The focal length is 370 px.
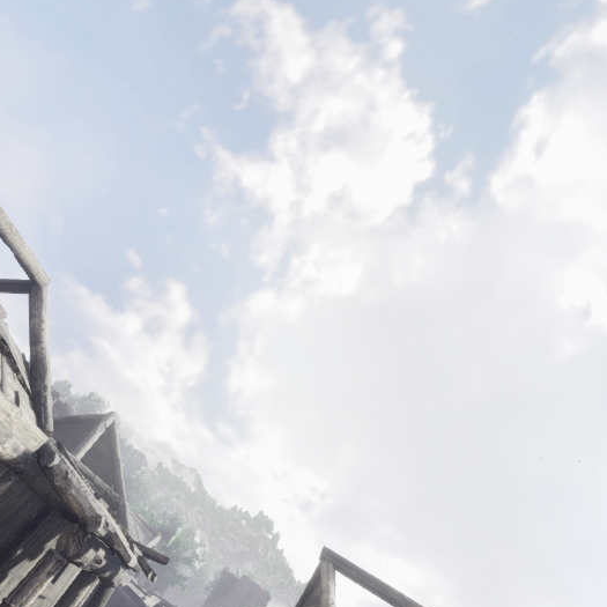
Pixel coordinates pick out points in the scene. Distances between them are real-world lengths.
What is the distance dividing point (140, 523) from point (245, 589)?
22.1m

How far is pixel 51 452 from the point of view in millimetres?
8877

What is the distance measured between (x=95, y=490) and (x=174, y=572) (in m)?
35.4

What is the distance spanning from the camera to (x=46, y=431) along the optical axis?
910 centimetres

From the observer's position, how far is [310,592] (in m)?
12.9

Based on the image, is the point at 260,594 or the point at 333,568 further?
the point at 260,594

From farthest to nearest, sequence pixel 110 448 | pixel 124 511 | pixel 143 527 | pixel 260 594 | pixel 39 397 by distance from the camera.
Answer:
pixel 260 594
pixel 143 527
pixel 110 448
pixel 124 511
pixel 39 397

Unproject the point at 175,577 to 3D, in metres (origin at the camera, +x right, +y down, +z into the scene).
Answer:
(-12.62, 27.02, 38.20)

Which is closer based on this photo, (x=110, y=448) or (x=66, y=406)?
(x=110, y=448)

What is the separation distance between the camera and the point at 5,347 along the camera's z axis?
8.13m

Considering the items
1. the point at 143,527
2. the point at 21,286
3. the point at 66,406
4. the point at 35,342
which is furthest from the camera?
the point at 66,406

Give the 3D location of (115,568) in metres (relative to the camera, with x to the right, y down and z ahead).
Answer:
(-5.00, 7.02, 10.32)

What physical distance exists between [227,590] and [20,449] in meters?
51.3

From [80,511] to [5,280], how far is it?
7.62 metres

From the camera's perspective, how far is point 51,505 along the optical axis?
10.3 m

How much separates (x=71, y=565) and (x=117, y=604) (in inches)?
613

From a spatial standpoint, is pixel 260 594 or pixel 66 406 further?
pixel 260 594

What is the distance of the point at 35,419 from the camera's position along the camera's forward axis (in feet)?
29.6

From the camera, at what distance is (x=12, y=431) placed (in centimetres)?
810

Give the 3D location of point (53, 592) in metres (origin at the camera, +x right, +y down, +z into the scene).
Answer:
(-8.00, 9.25, 12.54)

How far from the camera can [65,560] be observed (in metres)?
7.87

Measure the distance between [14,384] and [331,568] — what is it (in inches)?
418

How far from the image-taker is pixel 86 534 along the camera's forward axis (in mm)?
8196
